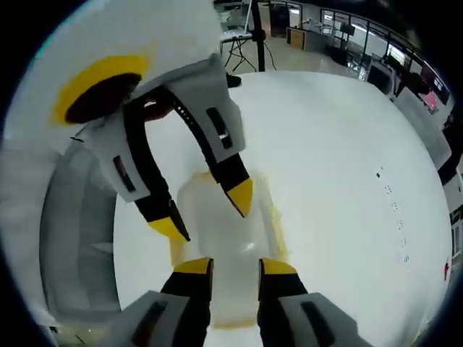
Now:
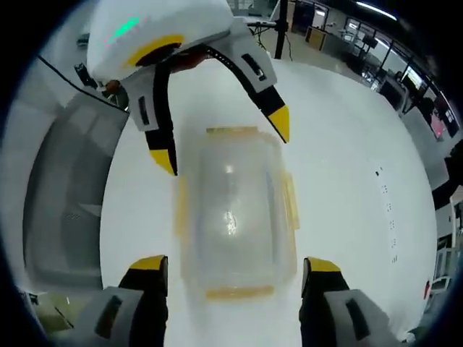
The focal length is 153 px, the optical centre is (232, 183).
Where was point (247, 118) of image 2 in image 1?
hidden
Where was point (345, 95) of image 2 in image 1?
[333, 95]
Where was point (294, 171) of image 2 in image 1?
[286, 194]
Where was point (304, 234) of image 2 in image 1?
[301, 256]
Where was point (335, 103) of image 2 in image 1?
[324, 108]
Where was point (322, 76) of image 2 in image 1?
[307, 80]
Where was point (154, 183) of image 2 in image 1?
hidden
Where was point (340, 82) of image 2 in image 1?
[327, 81]
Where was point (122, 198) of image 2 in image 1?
[129, 237]
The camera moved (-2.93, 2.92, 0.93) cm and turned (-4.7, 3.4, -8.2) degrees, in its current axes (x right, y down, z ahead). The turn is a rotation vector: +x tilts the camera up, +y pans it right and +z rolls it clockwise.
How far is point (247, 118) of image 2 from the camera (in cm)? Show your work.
Same point in image 1: hidden, so can't triangulate
Depth ≈ 27.4 cm
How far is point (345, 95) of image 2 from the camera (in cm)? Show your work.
Same point in image 1: (333, 95)
Lens distortion: too large to triangulate
Depth ≈ 34.2 cm
